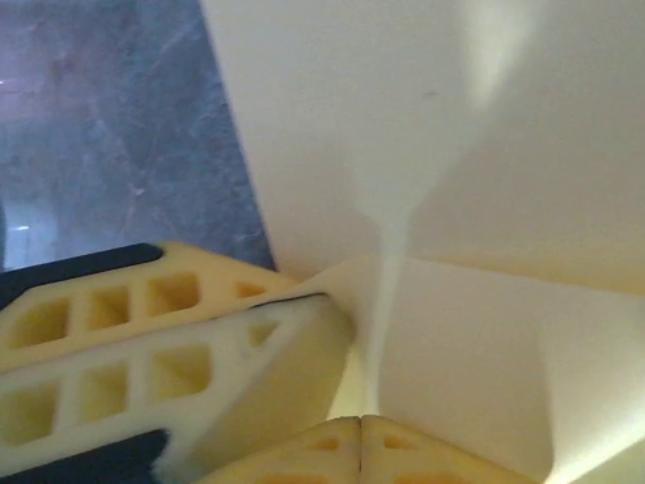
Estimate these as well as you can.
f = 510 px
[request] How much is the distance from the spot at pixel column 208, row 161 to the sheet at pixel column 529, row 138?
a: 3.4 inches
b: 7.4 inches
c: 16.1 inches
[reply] a: 3.4 inches
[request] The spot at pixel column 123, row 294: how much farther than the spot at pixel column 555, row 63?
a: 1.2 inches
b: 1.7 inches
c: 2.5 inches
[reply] b: 1.7 inches
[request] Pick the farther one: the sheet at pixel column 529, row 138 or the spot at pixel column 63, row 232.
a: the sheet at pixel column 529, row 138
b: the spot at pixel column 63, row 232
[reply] b: the spot at pixel column 63, row 232
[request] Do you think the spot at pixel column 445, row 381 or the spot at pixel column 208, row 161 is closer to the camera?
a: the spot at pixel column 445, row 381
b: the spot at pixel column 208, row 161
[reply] a: the spot at pixel column 445, row 381
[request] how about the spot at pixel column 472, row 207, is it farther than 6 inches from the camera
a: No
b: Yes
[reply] a: No
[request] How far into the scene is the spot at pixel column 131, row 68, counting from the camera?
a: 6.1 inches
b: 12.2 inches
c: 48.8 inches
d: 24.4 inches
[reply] a: 6.1 inches
